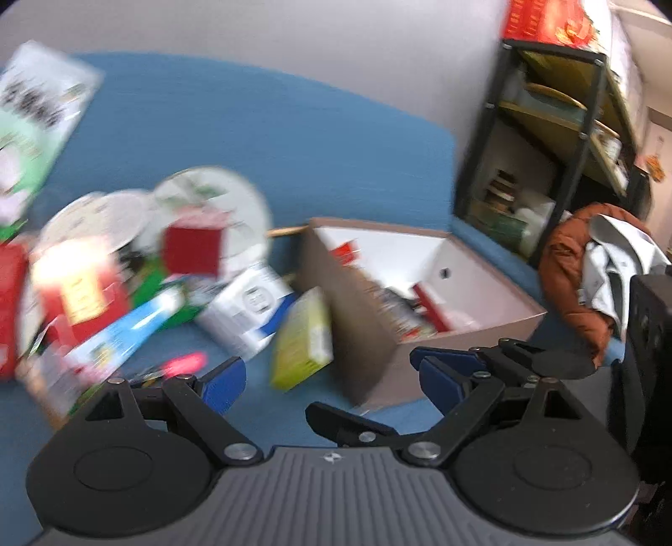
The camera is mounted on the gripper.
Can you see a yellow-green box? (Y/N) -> Y
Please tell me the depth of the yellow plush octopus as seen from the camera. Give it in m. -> not in the image
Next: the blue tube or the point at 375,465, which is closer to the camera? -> the point at 375,465
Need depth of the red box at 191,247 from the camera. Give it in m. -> 0.373 m
